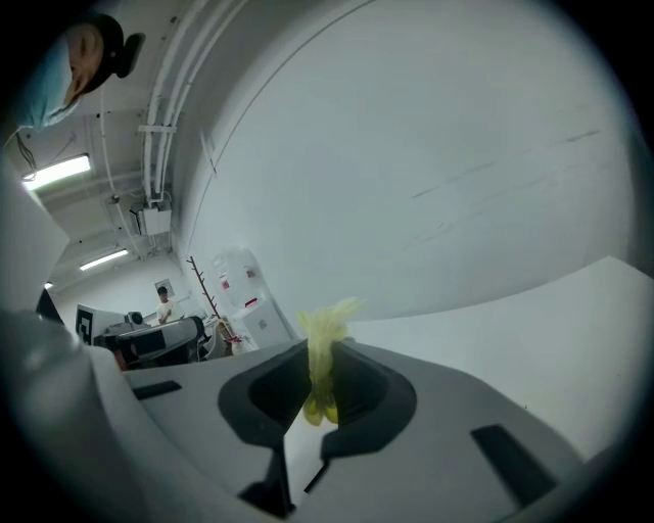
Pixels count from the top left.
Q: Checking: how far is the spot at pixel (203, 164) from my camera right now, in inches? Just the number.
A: 48.4
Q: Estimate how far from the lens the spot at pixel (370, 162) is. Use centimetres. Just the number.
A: 52.9
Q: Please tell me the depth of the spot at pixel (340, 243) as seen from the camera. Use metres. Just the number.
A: 0.714
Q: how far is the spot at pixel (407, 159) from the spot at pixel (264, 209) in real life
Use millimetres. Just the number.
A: 829
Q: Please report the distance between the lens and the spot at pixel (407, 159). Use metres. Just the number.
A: 0.456
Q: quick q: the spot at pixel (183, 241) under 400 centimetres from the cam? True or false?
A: True
